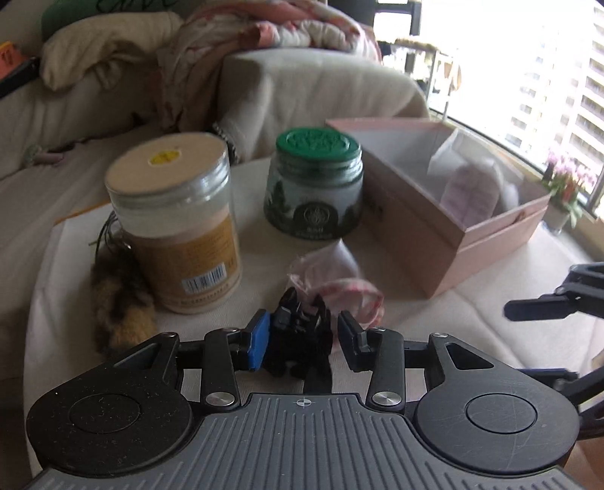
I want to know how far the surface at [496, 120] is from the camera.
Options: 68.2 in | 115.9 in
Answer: 68.2 in
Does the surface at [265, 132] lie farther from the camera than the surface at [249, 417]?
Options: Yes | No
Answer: Yes
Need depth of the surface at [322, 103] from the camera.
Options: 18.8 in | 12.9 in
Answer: 12.9 in
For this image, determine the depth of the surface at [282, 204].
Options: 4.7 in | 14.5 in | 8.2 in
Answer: 8.2 in
